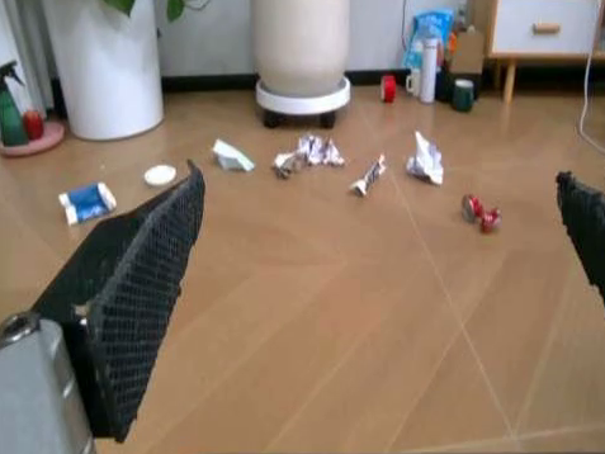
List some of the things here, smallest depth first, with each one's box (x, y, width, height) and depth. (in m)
blue white wrapper: [58, 183, 59, 43], 1.112 m
crumpled paper: [350, 155, 37, 42], 1.207 m
white round lid: [143, 165, 33, 21], 1.278 m
crumpled paper: [406, 132, 38, 53], 1.294 m
crumpled paper: [212, 139, 43, 32], 1.348 m
crumpled paper: [273, 134, 72, 45], 1.406 m
dark green cup: [452, 79, 22, 34], 1.767 m
white bottle: [420, 39, 19, 65], 1.827 m
blue snack bag: [402, 9, 53, 59], 1.933 m

